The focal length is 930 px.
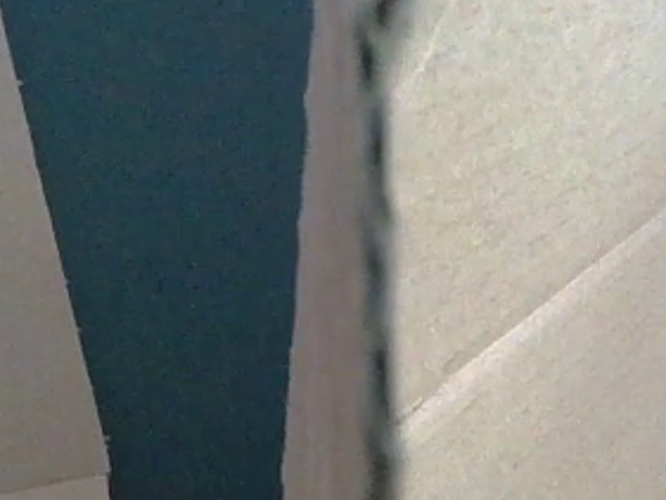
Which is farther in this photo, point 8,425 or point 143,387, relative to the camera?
point 143,387

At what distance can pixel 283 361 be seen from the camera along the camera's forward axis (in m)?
0.359

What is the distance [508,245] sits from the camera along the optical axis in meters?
0.122

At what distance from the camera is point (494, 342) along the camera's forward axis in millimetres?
124

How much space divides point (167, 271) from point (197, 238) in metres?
0.022

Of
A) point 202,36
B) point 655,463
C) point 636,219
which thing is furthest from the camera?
point 202,36

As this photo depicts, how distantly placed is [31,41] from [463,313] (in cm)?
33.3

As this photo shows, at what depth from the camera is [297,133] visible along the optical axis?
1.423ft

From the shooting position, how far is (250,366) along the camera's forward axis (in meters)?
0.352

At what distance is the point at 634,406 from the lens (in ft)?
0.574

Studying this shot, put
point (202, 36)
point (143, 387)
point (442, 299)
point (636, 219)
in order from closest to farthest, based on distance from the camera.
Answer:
point (442, 299), point (636, 219), point (143, 387), point (202, 36)

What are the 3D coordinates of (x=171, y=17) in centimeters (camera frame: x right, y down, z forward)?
(-7.4, -10.6, 44.4)

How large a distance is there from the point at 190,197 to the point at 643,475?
0.790ft

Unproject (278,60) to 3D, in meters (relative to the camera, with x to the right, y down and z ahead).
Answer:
(-0.026, -0.089, 0.458)

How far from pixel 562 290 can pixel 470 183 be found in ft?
0.114

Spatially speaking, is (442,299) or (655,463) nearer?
(442,299)

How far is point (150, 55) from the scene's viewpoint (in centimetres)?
42.4

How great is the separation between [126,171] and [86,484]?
0.457ft

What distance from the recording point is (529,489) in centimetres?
14.4

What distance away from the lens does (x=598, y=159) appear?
0.450 ft

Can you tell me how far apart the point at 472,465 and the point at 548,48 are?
55mm

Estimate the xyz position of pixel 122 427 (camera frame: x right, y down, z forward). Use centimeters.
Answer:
(-7.3, 6.1, 31.7)

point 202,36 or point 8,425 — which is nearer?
point 8,425
